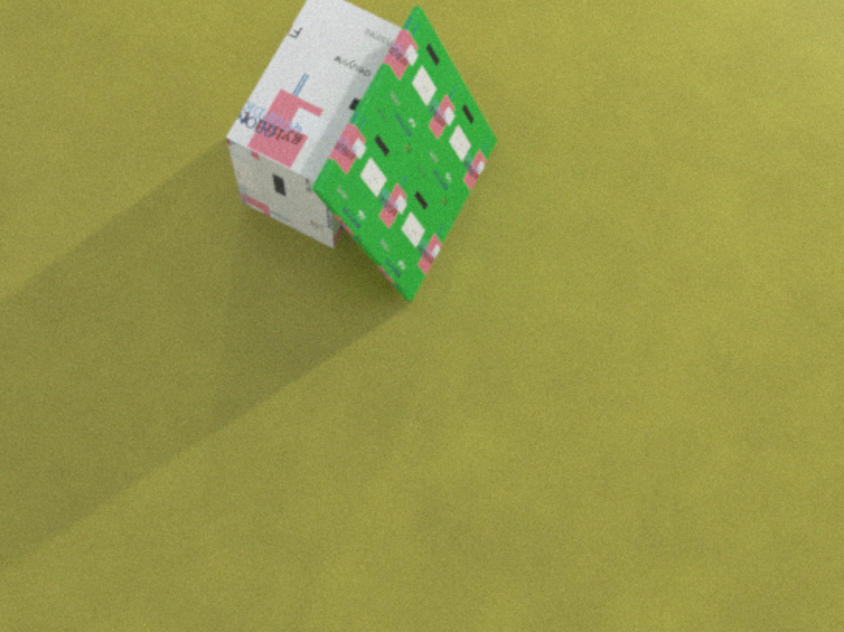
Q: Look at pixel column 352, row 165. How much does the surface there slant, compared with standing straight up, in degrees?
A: 26°.
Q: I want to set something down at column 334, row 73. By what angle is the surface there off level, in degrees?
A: 0°.
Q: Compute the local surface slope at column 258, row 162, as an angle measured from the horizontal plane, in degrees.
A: 89°.
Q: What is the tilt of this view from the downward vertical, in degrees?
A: 14°.
